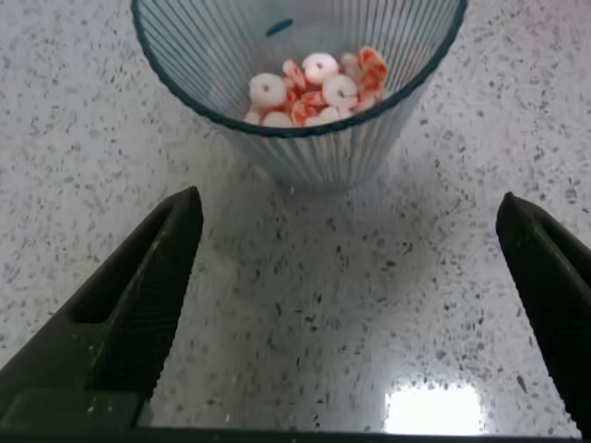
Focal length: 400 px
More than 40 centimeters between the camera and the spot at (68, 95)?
no
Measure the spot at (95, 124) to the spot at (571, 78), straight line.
roughly 25.1 centimeters
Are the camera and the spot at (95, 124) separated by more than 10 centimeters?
yes
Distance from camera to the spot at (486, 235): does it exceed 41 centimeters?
no
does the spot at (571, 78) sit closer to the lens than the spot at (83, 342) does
no
